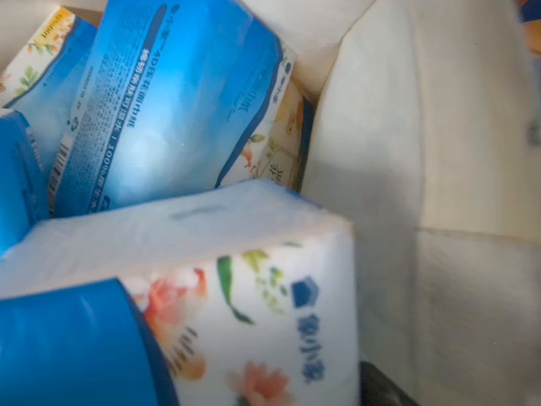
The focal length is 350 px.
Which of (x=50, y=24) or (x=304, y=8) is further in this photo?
(x=50, y=24)

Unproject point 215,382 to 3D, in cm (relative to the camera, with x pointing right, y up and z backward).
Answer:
(-1.3, -3.7, -8.1)

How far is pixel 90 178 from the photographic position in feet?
0.501

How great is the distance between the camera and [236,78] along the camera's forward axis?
15.7 cm

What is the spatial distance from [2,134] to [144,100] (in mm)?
61

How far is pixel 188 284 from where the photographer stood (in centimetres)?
7.6

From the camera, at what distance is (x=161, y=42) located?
14.6 centimetres

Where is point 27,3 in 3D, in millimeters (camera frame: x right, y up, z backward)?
(-134, 105, -165)

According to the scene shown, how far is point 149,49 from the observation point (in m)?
0.148

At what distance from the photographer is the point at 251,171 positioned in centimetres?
17.2

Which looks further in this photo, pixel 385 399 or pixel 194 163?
pixel 194 163

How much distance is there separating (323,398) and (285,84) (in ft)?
0.419

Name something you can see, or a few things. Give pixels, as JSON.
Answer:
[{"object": "tissues", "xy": [160, 337]}]

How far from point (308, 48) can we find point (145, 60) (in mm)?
74

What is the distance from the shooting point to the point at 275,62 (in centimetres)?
16.8

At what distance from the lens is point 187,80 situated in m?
0.144

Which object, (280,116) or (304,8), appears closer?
(304,8)
